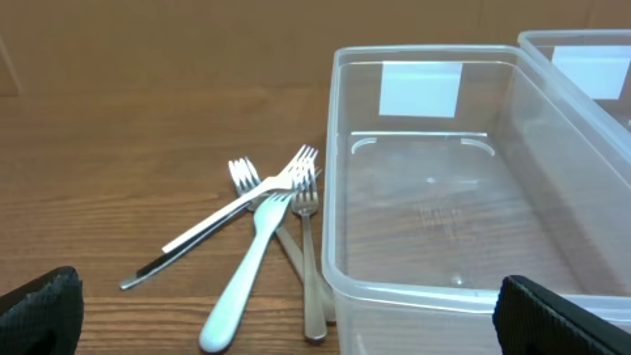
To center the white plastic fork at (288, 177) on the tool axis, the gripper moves 0.4 centimeters left and 14.3 centimeters down.
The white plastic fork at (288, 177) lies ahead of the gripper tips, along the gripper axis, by 28.3 centimeters.
